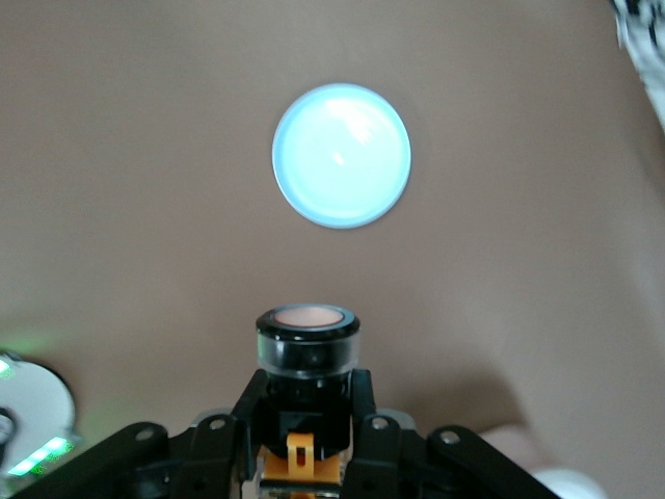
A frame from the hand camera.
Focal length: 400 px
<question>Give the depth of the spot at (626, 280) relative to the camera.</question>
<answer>560 mm</answer>
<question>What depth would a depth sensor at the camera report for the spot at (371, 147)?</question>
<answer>547 mm</answer>
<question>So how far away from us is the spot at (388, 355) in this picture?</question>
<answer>603 mm</answer>
